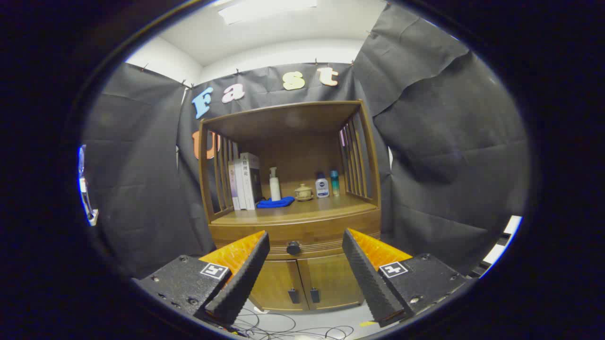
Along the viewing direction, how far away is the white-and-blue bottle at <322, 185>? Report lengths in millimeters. 723 millimeters.
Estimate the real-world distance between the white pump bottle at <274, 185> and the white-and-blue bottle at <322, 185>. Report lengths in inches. 9.0 inches.
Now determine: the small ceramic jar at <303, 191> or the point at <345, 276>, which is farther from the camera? The small ceramic jar at <303, 191>.
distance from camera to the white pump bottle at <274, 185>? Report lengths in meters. 0.713 meters.
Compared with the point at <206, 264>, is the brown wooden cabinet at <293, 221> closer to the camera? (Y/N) N.
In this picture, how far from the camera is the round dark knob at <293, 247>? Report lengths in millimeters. 358 millimeters.
